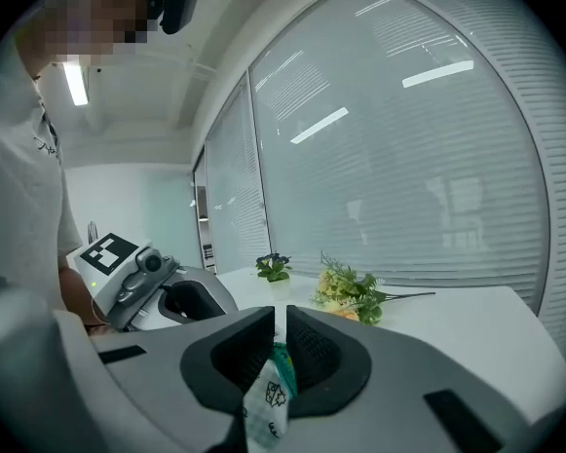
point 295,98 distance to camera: 58.2 centimeters.
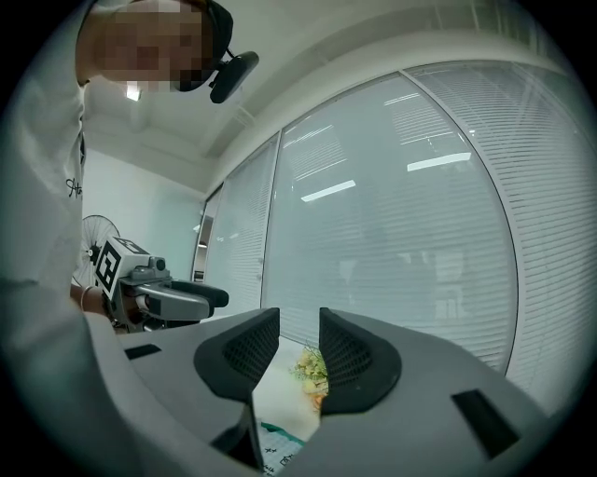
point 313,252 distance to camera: 61.9 centimeters.
